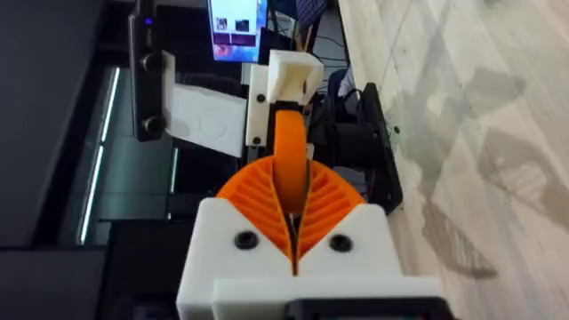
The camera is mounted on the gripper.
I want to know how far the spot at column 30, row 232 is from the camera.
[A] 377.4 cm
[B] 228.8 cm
B
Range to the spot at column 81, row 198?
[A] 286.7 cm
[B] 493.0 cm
A
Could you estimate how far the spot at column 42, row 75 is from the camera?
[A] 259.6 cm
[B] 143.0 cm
A
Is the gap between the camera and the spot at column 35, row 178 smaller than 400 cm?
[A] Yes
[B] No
A
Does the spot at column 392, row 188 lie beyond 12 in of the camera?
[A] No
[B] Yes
B
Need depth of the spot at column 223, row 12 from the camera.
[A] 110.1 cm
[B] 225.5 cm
B
